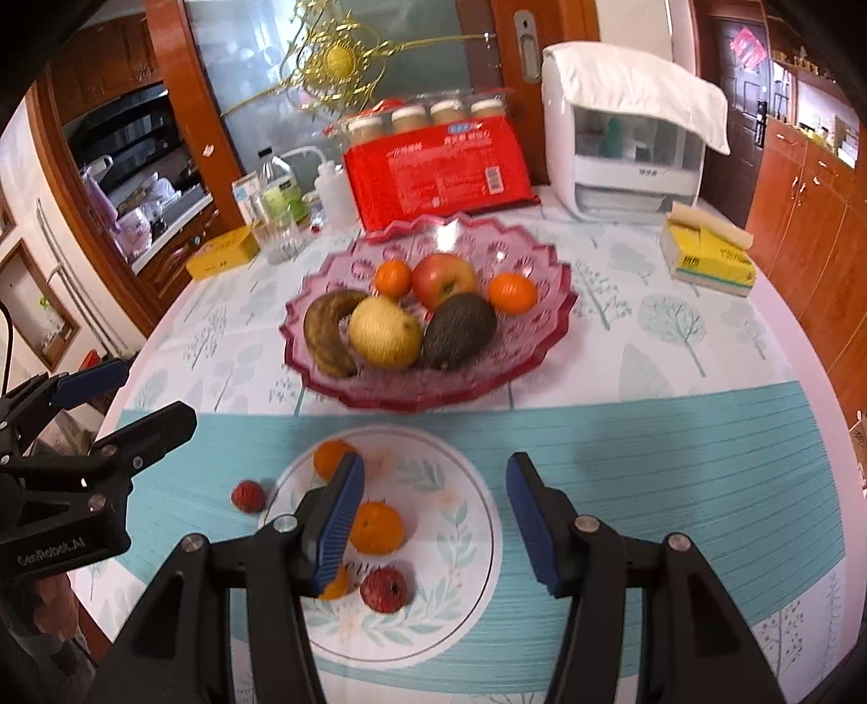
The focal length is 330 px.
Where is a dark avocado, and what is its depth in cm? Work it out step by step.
Location: (461, 326)
Edge pixels: (424, 364), (487, 301)
Size in the image = sqrt((487 - 424)^2 + (364 - 301)^2) = 89 px
True size ≈ 7.8 cm
Depth = focal length * true size / size in the image = 330 * 7.8 / 89 = 28.9 cm
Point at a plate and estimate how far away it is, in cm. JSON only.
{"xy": [450, 558], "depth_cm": 20.9}
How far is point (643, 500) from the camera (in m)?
0.203
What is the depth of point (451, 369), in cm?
28.7
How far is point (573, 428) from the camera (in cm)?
25.4
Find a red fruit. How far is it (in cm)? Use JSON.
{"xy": [383, 587], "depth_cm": 17.9}
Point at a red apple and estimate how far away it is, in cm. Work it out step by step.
Location: (440, 274)
Edge pixels: (413, 290), (471, 265)
Size in the image = sqrt((471 - 413)^2 + (290 - 265)^2) = 63 px
True size ≈ 6.4 cm
Depth = focal length * true size / size in the image = 330 * 6.4 / 63 = 33.5 cm
